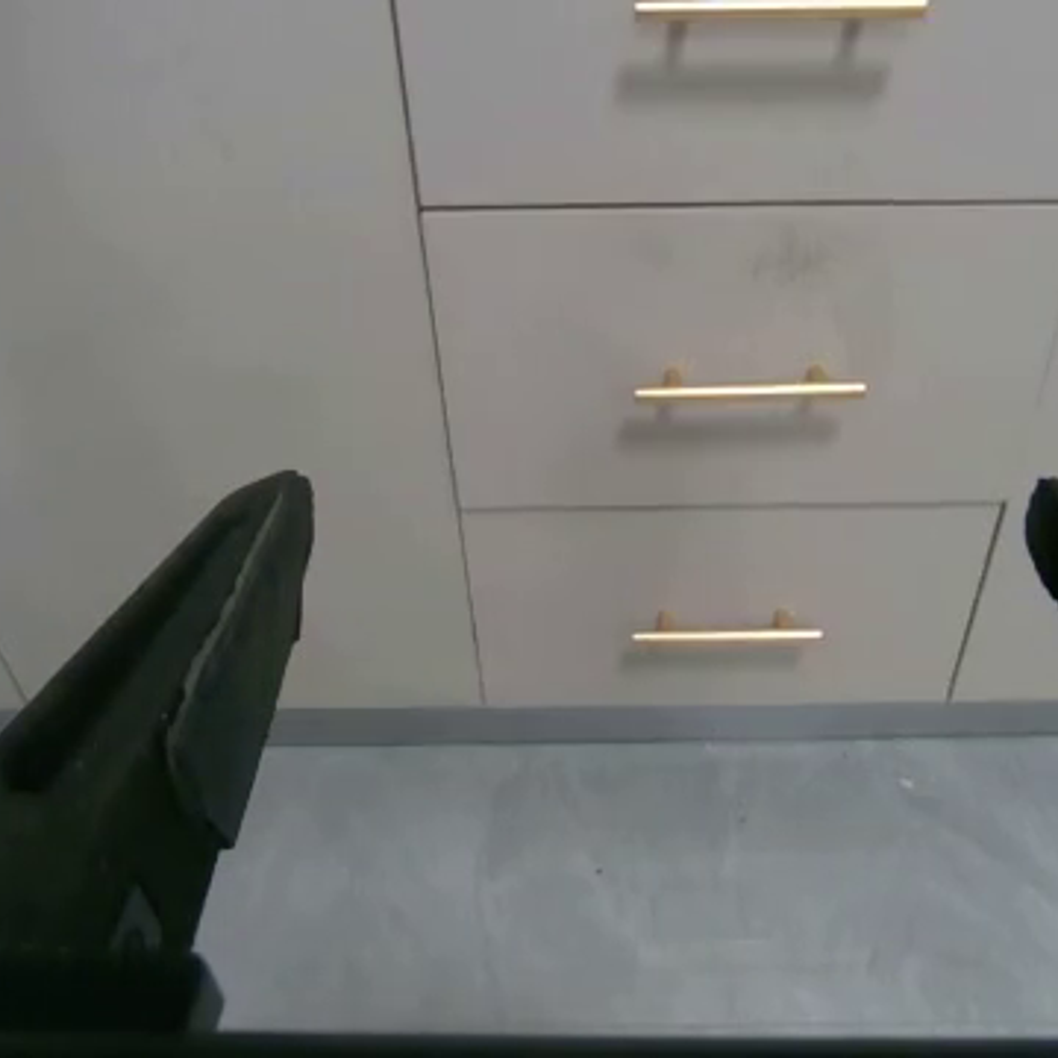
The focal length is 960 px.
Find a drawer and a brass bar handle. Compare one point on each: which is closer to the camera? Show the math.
Drawer: at (868, 574), depth ≈ 75.6 cm
Brass bar handle: at (818, 386), depth ≈ 63.8 cm
Comparison: 63.8 < 75.6
Closer: brass bar handle
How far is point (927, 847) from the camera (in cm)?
77.1
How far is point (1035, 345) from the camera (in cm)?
62.4
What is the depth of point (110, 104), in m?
0.532
